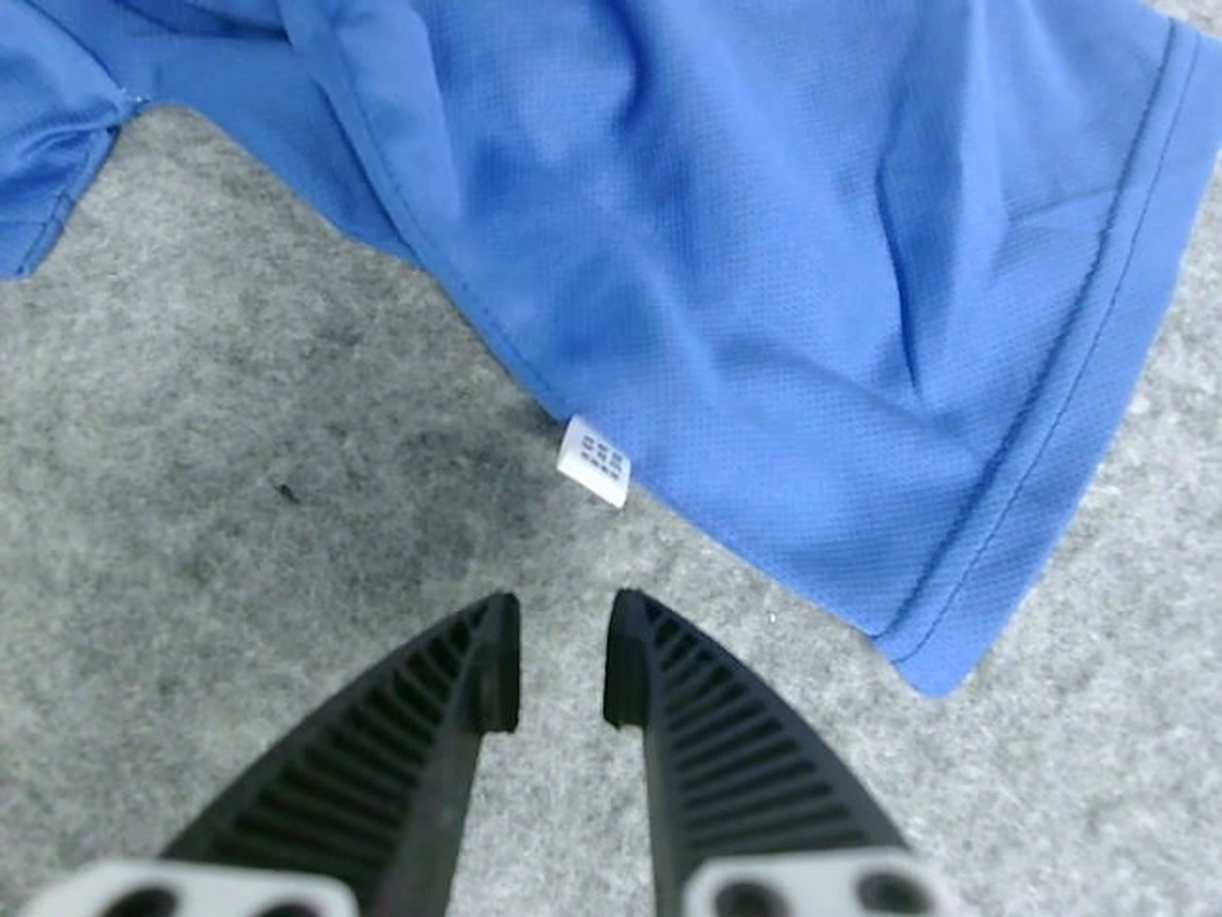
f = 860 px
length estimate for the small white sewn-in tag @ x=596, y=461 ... 16 millimeters.
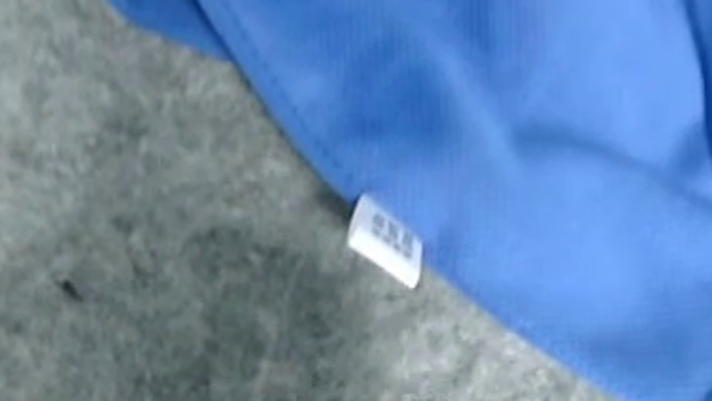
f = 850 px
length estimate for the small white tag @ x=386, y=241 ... 17 millimeters.
